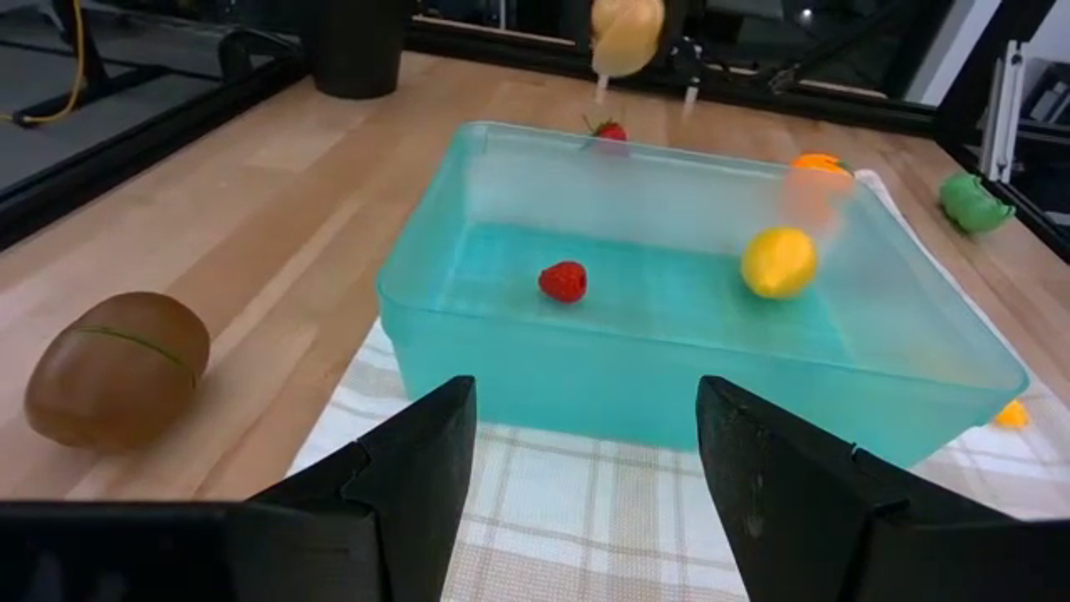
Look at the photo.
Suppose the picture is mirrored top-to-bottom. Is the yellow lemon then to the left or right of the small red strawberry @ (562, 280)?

right

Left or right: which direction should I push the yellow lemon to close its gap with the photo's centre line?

left

